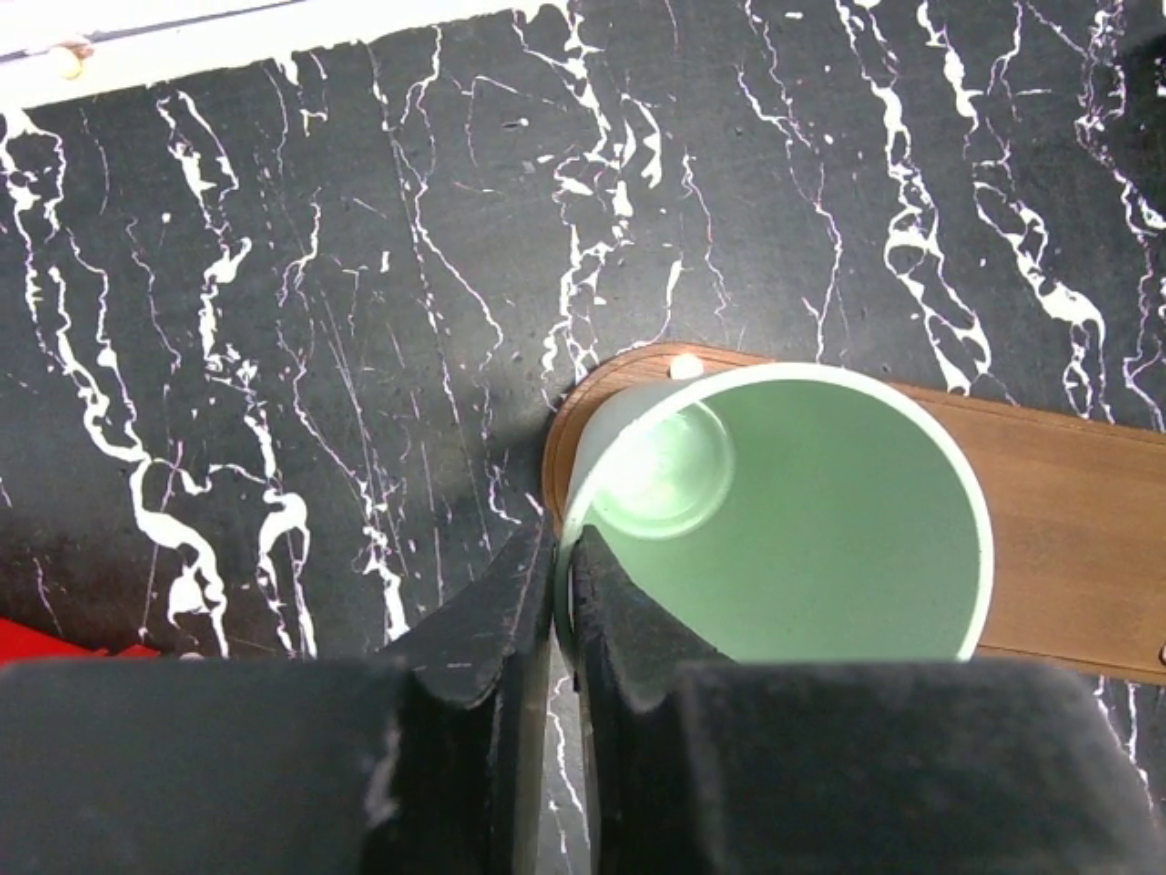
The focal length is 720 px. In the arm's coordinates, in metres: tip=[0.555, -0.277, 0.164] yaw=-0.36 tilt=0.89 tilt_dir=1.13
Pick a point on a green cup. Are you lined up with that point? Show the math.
Green cup: pixel (791, 505)
Going straight down, the gripper lands at: (561, 533)
Error right in the picture ≈ 0.069 m
Error up in the picture ≈ 0.002 m
Picture right, in the arm's axes = (cos(yaw), sin(yaw)) = (cos(-0.36), sin(-0.36)) = (0.936, -0.352)
Picture up, in the arm's axes = (-sin(yaw), cos(yaw)) = (0.352, 0.936)
Move = error right · picture right + error up · picture up = 0.069 · (0.936, -0.352) + 0.002 · (0.352, 0.936) = (0.065, -0.022) m
New position = tip + move = (0.555, -0.277) + (0.065, -0.022) = (0.620, -0.299) m
Distance to move = √(0.065² + (-0.022)²) = 0.069 m
Lined up (within 0.02 m)? 0.069 ≥ 0.02, so no
